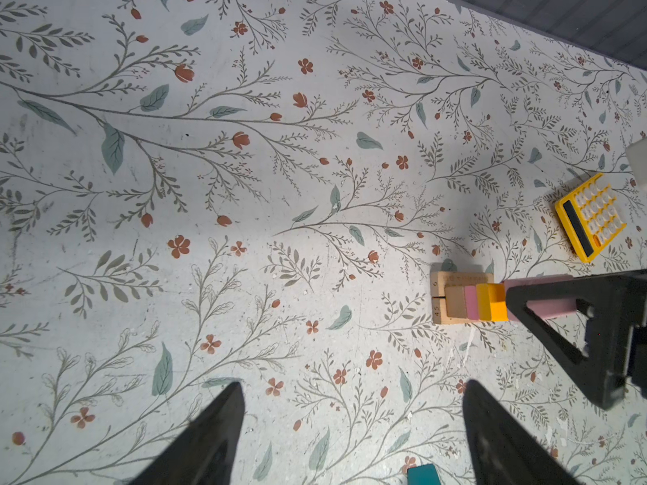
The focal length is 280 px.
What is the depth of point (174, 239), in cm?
22.9
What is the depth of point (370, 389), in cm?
26.1
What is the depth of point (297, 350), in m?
0.246
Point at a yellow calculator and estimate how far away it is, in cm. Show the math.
Pixel: (591, 219)
Edges: (573, 190), (609, 243)
Span in pixels = √((609 − 573)² + (243 − 190)²) = 64 px
Physical span ≈ 9.0 cm
Distance from the camera = focal length × physical span ÷ span in pixels = 280 × 9.0 ÷ 64 = 39.4 cm
